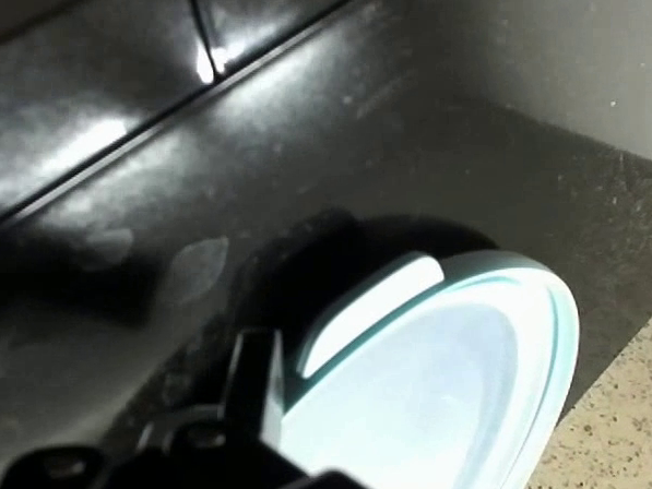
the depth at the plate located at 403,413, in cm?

24.9cm

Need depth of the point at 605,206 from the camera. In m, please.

0.313m

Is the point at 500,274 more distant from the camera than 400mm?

no

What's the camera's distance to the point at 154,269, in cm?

15.3cm

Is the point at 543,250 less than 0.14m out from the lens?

no

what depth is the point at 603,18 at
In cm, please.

24.1cm

